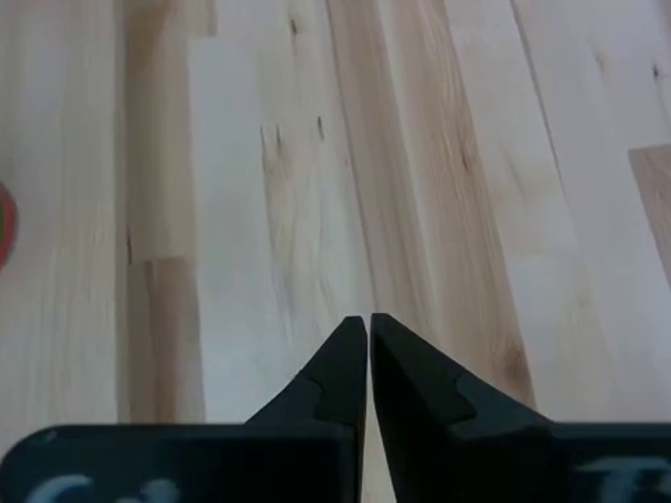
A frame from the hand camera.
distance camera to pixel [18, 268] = 0.211 m
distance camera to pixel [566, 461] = 0.036 m
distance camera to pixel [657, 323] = 0.248 m
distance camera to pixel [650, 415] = 0.236 m
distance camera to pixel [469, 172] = 0.272 m
